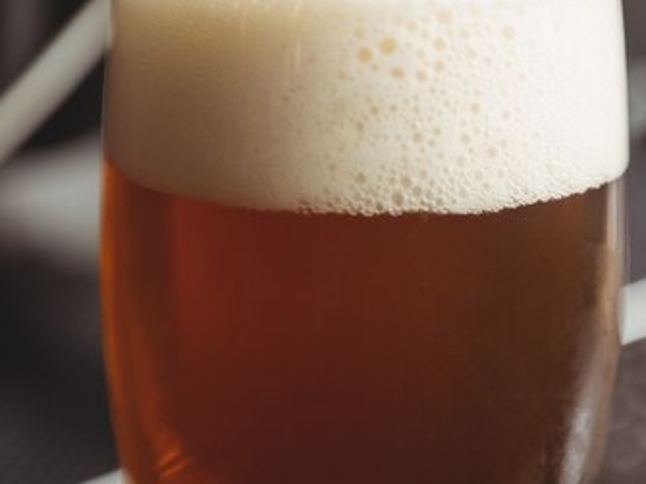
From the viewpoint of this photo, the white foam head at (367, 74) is twenty-three centimetres away.
